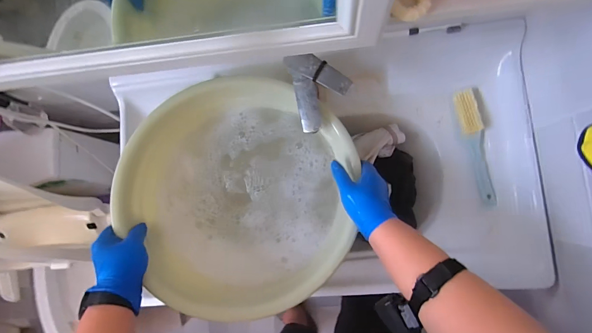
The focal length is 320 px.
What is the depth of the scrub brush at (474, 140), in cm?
64.4
